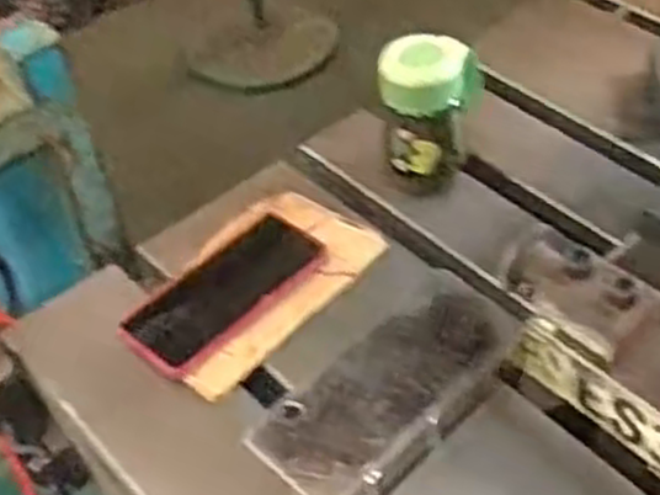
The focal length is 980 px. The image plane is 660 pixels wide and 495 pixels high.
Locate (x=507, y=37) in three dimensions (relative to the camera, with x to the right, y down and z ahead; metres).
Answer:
(0.206, -0.243, 1.121)

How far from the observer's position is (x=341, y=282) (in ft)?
2.516

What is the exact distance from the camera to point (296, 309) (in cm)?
75.7

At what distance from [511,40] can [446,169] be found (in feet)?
1.180

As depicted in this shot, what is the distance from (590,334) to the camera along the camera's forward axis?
0.546m

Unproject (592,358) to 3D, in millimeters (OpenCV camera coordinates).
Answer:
(149, 63, 546)

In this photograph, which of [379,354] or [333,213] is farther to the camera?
[333,213]

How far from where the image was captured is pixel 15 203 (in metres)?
1.044

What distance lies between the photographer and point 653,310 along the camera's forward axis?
54.5 centimetres

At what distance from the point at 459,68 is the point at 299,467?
39.0cm

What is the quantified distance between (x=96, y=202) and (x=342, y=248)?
0.397 meters

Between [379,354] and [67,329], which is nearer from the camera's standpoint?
[379,354]

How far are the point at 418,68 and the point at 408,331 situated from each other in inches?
10.91

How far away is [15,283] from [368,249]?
0.483 metres

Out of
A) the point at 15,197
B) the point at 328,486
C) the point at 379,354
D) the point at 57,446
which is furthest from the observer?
the point at 15,197

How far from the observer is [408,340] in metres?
0.571

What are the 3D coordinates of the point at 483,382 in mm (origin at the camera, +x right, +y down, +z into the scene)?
(89, 78, 560)

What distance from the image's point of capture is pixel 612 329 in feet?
1.734

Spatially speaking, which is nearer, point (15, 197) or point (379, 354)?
point (379, 354)

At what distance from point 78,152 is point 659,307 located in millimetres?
687

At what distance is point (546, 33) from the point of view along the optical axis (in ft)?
3.603

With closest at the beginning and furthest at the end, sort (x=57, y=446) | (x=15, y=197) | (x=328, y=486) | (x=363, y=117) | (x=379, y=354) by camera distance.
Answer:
(x=328, y=486) < (x=379, y=354) < (x=57, y=446) < (x=363, y=117) < (x=15, y=197)

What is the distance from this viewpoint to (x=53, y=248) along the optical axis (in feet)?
3.586
